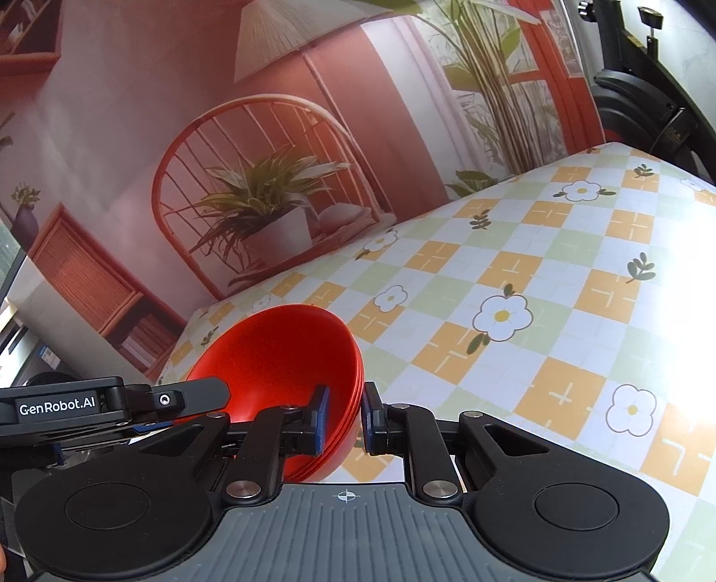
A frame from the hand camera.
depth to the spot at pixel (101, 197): 51.1 cm
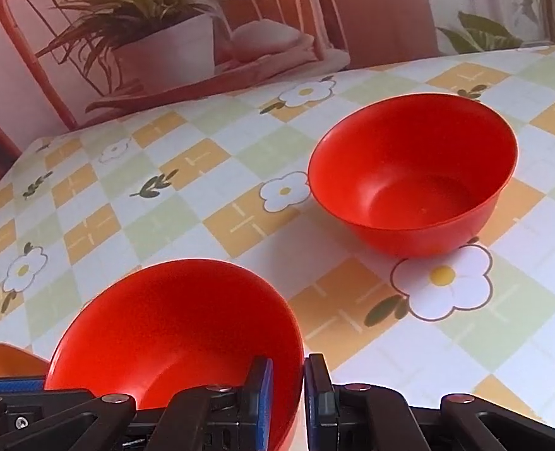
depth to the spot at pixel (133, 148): 49.1 cm
